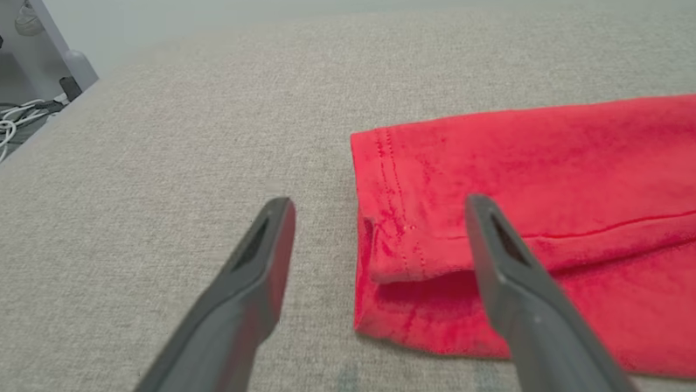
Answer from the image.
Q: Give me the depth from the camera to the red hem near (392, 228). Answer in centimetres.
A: ~14.8 cm
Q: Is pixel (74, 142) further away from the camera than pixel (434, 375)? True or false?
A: True
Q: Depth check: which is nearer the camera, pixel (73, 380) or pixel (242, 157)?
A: Pixel (73, 380)
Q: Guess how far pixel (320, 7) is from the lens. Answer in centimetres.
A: ~69.0 cm
